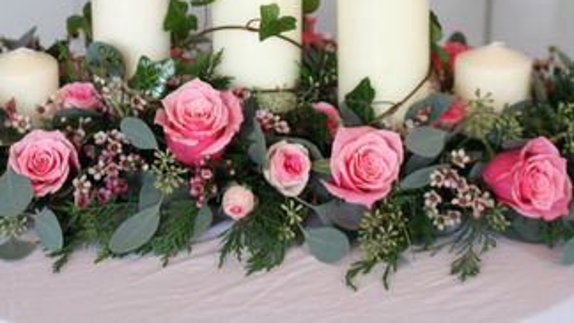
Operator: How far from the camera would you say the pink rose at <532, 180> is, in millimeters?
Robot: Relative to the camera, the pink rose at <532, 180> sits at a depth of 1379mm.
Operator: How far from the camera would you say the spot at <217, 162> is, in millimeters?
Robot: Relative to the camera, the spot at <217, 162> sits at a depth of 1422mm.
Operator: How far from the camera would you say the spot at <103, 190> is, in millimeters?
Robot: Relative to the camera, the spot at <103, 190> sits at a depth of 1415mm.
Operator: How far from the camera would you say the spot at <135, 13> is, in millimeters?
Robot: Relative to the camera, the spot at <135, 13> sits at a depth of 1521mm.
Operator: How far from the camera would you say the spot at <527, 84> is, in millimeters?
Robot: Relative to the camera, the spot at <527, 84> sits at a depth of 1481mm.
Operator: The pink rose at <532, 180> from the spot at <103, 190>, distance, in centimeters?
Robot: Taking depth into account, the pink rose at <532, 180> and the spot at <103, 190> are 31.8cm apart.
